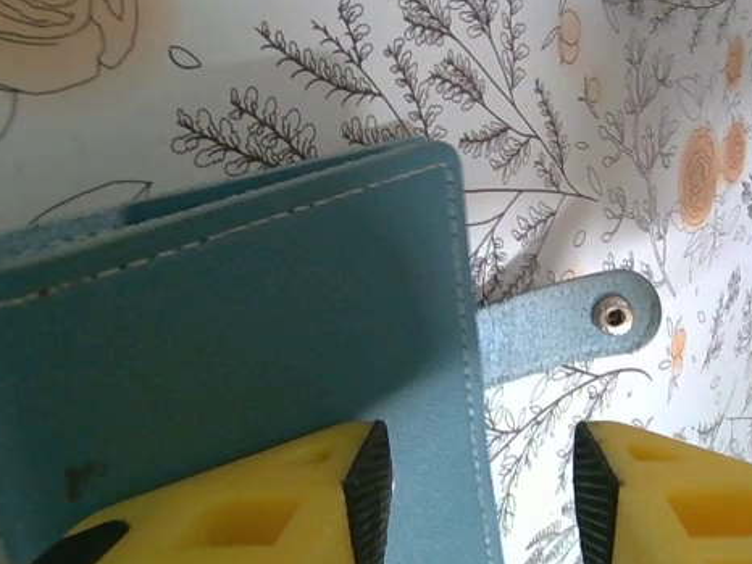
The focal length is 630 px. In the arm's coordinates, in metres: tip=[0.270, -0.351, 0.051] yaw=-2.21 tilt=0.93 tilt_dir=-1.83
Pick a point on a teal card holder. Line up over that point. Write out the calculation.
Teal card holder: pixel (144, 344)
Spot straight below the gripper: (418, 424)
Gap right in the picture ≈ -0.040 m
Gap up in the picture ≈ 0.025 m
Picture right, in the arm's axes = (cos(yaw), sin(yaw)) = (cos(-2.21), sin(-2.21)) = (-0.597, -0.803)
Picture up, in the arm's axes = (-sin(yaw), cos(yaw)) = (0.803, -0.597)
Move = gap right × picture right + gap up × picture up = -0.040 × (-0.597, -0.803) + 0.025 × (0.803, -0.597) = (0.044, 0.017) m
Target = tip + move = (0.270, -0.351) + (0.044, 0.017) = (0.314, -0.334) m
Distance to move = √(0.044² + 0.017²) = 0.047 m
Already lined up (within 0.02 m)? 0.047 ≥ 0.02, so no
